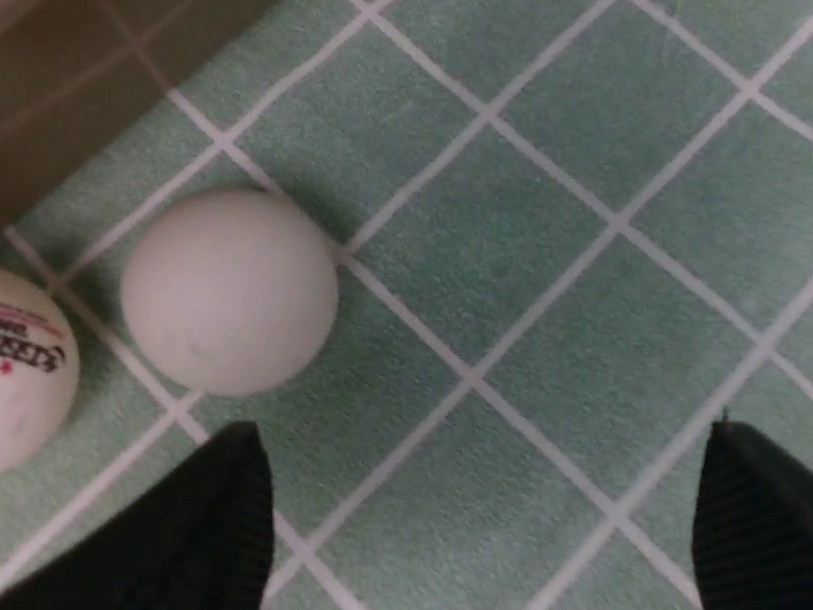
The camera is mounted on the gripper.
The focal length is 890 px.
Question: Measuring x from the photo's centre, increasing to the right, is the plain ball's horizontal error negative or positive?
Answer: negative

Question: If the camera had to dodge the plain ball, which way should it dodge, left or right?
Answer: right

